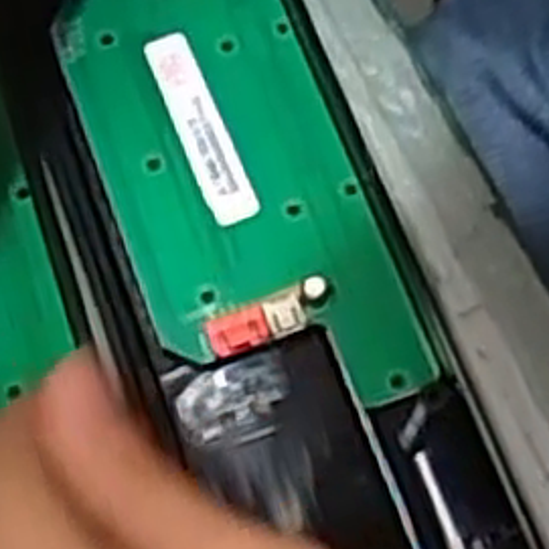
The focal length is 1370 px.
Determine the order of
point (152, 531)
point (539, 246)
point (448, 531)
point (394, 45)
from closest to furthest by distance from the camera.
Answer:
1. point (152, 531)
2. point (448, 531)
3. point (394, 45)
4. point (539, 246)

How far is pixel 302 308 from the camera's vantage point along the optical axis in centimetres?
29.8

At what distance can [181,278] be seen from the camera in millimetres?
305

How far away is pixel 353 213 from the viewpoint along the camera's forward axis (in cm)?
30.8

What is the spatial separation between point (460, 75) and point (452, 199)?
18.7cm

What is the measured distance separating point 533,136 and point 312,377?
0.691 feet

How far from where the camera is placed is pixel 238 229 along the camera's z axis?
12.13 inches

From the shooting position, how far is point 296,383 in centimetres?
30.6

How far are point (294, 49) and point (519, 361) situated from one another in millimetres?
89

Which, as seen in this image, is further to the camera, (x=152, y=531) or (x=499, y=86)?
(x=499, y=86)

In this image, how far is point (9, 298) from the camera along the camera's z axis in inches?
12.17

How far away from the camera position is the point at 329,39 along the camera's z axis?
0.339 m

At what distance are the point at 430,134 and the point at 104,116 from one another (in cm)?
7.8

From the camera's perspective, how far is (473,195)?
32.4cm

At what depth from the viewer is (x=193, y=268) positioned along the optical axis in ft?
1.002

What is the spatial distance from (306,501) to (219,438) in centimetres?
2.4

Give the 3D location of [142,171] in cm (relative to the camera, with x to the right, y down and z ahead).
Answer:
(-3.0, -2.4, 31.1)

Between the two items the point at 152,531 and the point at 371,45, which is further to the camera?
the point at 371,45

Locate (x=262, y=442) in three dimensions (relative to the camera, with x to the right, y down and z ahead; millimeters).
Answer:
(-3, 37, 305)

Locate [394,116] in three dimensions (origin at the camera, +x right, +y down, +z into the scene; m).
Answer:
(0.029, -0.039, 0.331)

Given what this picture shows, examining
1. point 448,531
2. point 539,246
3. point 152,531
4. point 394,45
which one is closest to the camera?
point 152,531

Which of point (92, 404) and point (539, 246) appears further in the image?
point (539, 246)
